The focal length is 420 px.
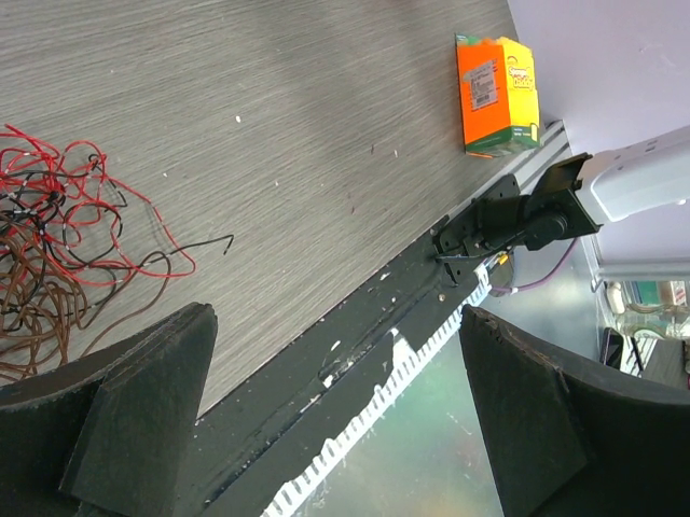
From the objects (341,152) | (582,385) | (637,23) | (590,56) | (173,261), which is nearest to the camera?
(582,385)

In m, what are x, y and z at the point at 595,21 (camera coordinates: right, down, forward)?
(0.366, -0.352, 0.613)

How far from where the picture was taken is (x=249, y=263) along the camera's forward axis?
355mm

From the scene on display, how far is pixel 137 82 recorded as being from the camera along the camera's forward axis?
30.5cm

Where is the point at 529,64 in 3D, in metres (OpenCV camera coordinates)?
(0.232, -0.248, 0.528)

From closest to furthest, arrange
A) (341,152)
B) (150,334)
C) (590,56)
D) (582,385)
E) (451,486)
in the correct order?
1. (582,385)
2. (150,334)
3. (341,152)
4. (451,486)
5. (590,56)

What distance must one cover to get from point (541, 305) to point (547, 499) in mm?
623

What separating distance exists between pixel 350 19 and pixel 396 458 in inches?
18.25

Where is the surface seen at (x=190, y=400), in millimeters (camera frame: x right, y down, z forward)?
(-46, 41, 124)

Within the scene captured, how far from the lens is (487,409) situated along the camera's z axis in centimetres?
12.1

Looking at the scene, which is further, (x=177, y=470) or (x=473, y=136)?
(x=473, y=136)

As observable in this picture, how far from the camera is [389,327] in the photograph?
1.480 ft

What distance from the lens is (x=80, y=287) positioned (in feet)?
0.909

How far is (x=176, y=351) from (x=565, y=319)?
718 millimetres

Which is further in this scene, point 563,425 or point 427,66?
point 427,66

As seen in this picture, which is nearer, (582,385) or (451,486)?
(582,385)

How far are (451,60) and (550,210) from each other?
237 mm

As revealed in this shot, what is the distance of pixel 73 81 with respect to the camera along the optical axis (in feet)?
0.921

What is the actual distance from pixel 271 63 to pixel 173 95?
3.88 inches

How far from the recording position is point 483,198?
548 mm

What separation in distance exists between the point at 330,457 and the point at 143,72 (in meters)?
0.361

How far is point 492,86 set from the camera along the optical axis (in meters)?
0.510

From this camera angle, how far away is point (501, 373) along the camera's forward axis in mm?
111
